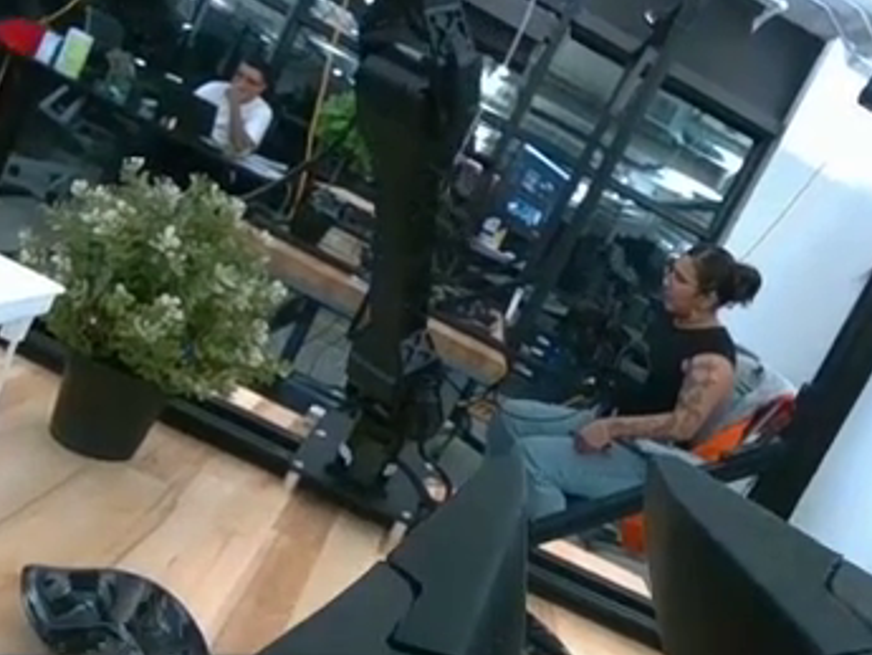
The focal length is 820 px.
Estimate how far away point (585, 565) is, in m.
0.857
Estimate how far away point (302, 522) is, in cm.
69.5
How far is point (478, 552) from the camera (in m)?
0.076
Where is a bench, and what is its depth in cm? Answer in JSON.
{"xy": [152, 524], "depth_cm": 58.0}
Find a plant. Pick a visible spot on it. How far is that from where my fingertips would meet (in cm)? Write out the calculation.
Where the fingertips would meet: pixel (591, 501), depth ≈ 11.0 cm
Plant: pixel (160, 284), depth ≈ 56.2 cm
Forward = object depth - fingertip depth = 56.2 - 11.0 = 45.2 cm
Right of the fingertips ≈ -25.5 cm
Down from the fingertips ≈ -7.0 cm
Straight-line distance = √(forward² + right² + down²) = √(45.2² + (-25.5)² + (-7.0)²) = 52.4 cm
